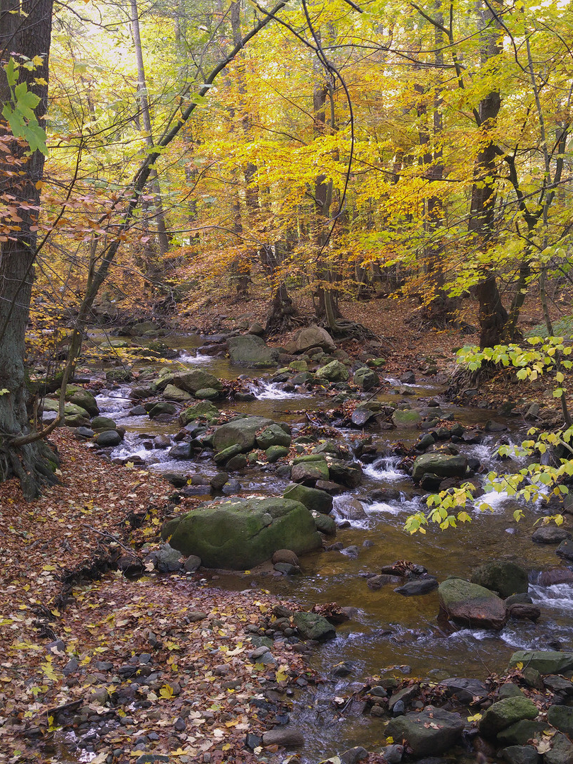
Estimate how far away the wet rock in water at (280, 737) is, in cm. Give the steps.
Endpoints: (262, 735), (304, 739)
Physical size ≈ 31.9 cm
Apparent size = √((304 − 262)² + (739 − 735)²) = 42 px
Focal length ≈ 640 px
Distance = focal length × physical size / apparent size = 640 × 31.9 / 42 = 486.1 cm
